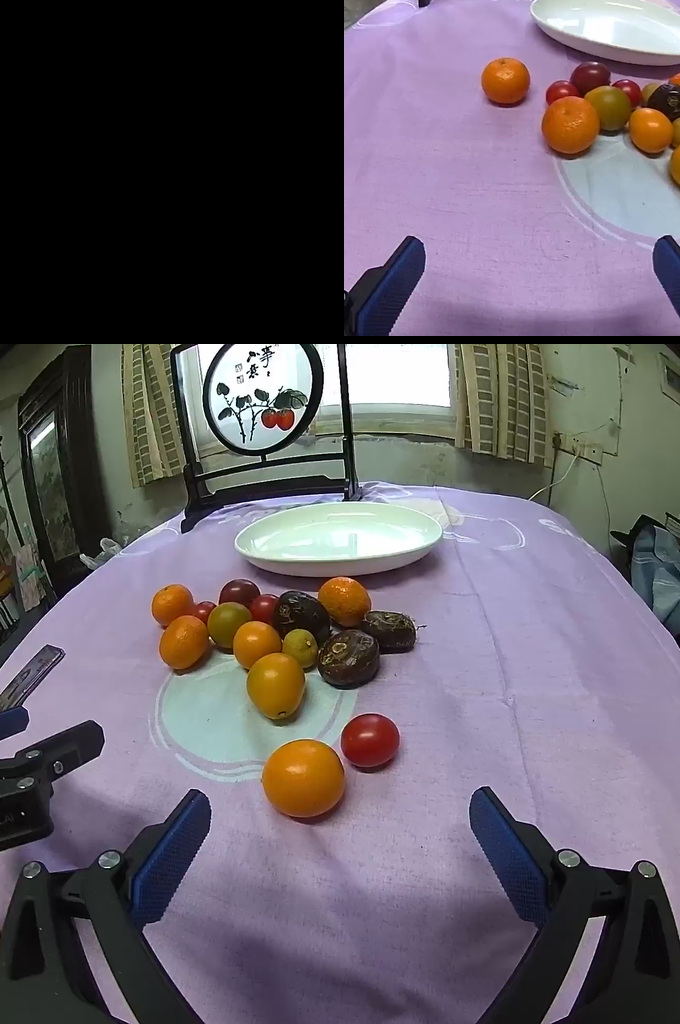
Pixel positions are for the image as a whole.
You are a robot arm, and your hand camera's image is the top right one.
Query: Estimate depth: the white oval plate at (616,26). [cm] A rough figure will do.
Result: 36 cm
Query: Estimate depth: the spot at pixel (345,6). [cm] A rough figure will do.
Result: 110 cm
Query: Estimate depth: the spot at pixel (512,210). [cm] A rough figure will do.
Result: 19 cm
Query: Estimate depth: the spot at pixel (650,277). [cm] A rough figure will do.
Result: 15 cm
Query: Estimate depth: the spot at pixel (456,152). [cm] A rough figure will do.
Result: 22 cm
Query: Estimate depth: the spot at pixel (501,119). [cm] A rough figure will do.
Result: 25 cm
